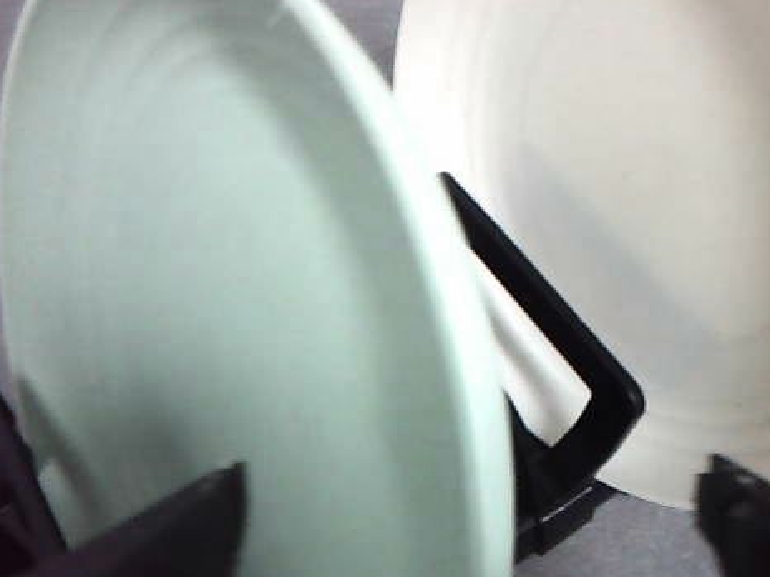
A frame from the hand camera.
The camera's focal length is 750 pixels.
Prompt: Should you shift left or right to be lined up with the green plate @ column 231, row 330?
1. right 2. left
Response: 2

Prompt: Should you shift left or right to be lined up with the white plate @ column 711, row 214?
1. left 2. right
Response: 2

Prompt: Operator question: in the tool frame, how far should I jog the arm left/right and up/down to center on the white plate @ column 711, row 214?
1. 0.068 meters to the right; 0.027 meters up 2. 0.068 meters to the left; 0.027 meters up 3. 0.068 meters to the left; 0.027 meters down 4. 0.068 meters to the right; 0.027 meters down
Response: 1

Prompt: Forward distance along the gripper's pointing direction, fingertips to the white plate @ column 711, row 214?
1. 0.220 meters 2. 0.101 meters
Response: 2

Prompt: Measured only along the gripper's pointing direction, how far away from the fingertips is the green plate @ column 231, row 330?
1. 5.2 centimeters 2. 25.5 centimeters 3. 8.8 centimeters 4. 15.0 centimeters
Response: 1

